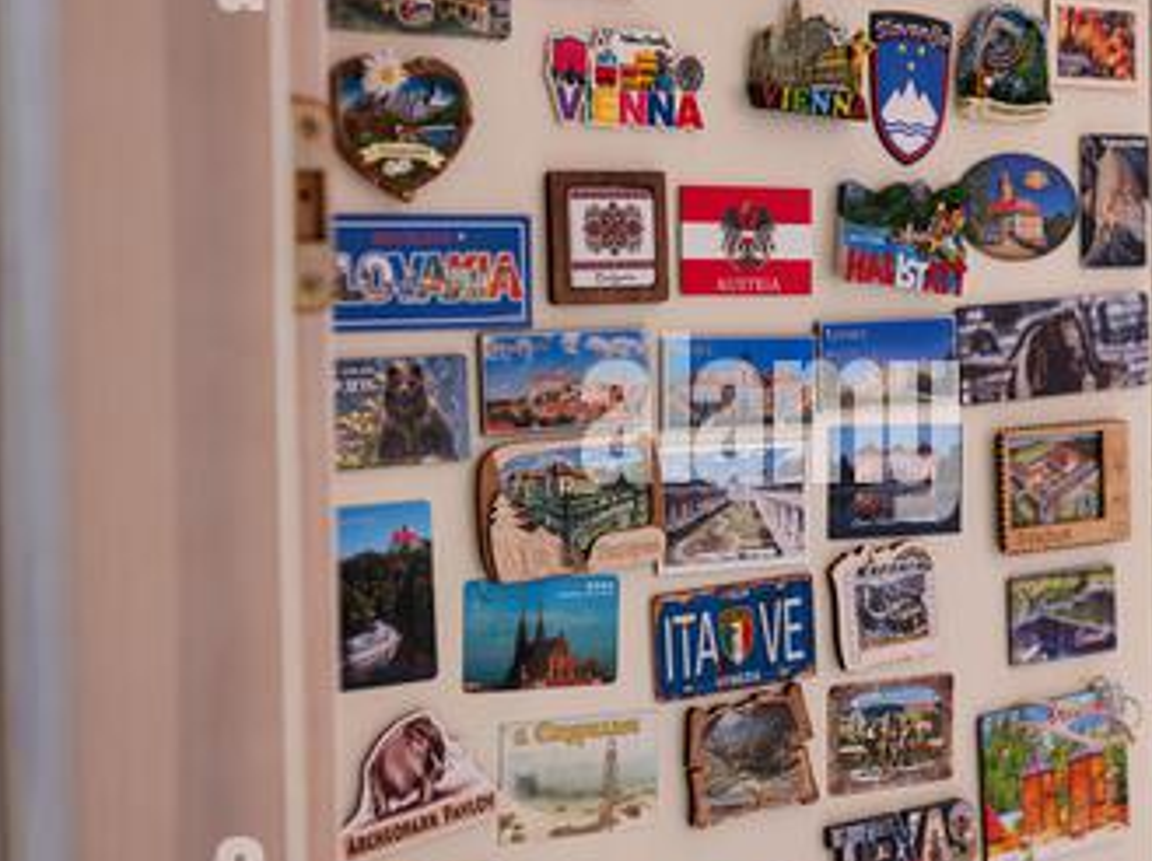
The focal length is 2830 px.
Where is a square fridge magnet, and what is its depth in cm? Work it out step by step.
Pixel: (607, 236)
Edges: (593, 173), (625, 302)
Size in pixels = sqrt((625 - 593)**2 + (302 - 173)**2) = 133 px
Real size ~ 6.1 cm
Distance = focal length * real size / size in pixels = 2830 * 6.1 / 133 = 129.8 cm
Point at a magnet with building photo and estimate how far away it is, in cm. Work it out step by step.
Pixel: (1055, 348)
Edges: (957, 355), (1150, 337)
Size in pixels = sqrt((1150 - 957)**2 + (355 - 337)**2) = 194 px
Real size ~ 9.8 cm
Distance = focal length * real size / size in pixels = 2830 * 9.8 / 194 = 143.0 cm
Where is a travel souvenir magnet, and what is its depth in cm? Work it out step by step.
Pixel: (432, 274)
Edges: (341, 274), (530, 271)
Size in pixels = sqrt((530 - 341)**2 + (274 - 271)**2) = 189 px
Real size ~ 8.4 cm
Distance = focal length * real size / size in pixels = 2830 * 8.4 / 189 = 125.8 cm
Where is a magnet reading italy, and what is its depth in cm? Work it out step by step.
Pixel: (733, 638)
Edges: (656, 659), (810, 617)
Size in pixels = sqrt((810 - 656)**2 + (659 - 617)**2) = 160 px
Real size ~ 7.5 cm
Distance = focal length * real size / size in pixels = 2830 * 7.5 / 160 = 132.7 cm
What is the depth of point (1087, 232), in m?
1.436
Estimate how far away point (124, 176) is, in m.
1.162
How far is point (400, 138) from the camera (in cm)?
123.7
